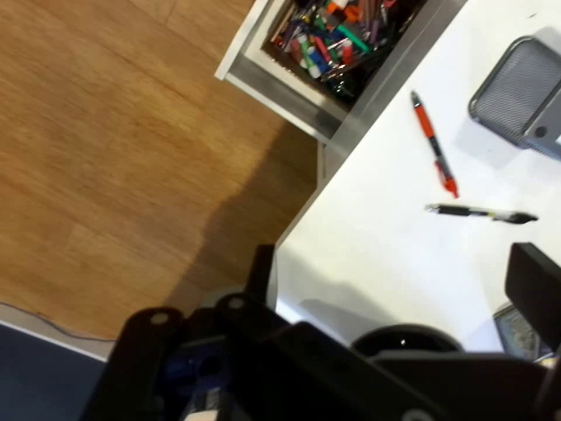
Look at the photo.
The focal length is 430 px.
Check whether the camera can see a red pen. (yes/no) yes
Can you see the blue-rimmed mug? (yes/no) no
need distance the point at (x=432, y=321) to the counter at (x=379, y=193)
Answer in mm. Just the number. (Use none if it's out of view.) 218
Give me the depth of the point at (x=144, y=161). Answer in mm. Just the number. 1374
